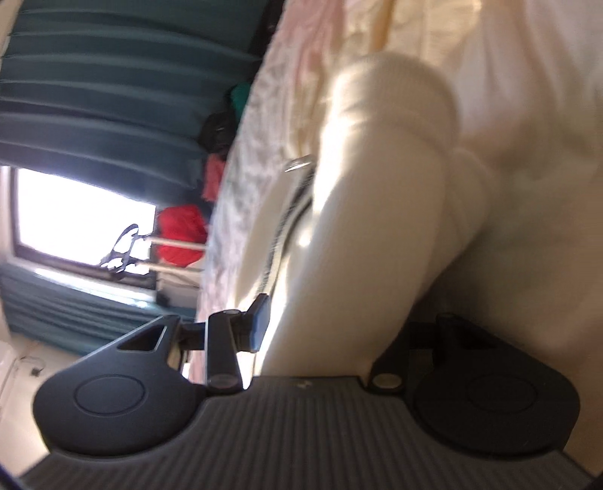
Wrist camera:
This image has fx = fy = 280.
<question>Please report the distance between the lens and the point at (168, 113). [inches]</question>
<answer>48.4 in</answer>
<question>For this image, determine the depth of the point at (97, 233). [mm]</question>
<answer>1499 mm</answer>
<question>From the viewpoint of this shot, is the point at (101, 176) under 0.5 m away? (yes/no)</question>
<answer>No</answer>
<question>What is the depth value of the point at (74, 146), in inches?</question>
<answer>42.5 in</answer>
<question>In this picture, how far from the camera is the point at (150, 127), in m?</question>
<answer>1.225 m</answer>
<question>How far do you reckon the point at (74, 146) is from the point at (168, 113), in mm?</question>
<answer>593 mm</answer>
